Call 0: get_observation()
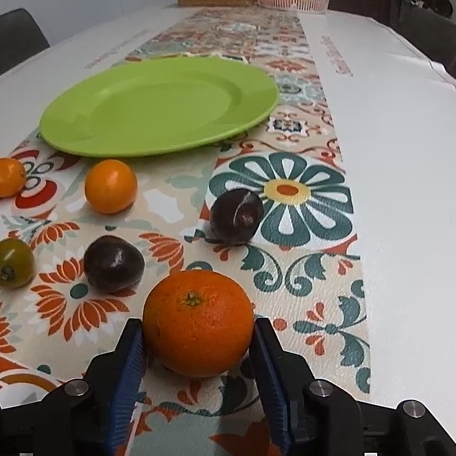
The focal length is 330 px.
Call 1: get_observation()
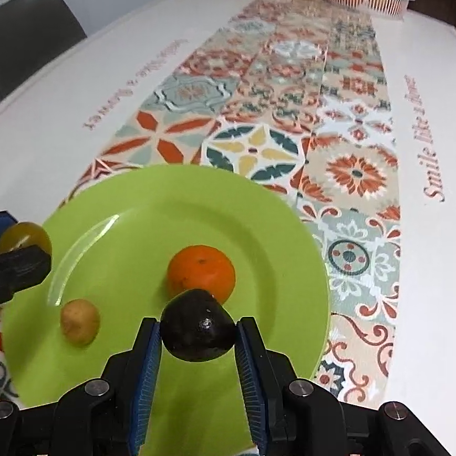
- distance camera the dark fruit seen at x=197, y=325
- Somewhere near 11.2 centimeters.
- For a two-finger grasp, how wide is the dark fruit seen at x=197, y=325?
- Probably around 2.6 centimeters.
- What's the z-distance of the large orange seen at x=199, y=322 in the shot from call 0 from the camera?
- Around 9.9 centimeters.
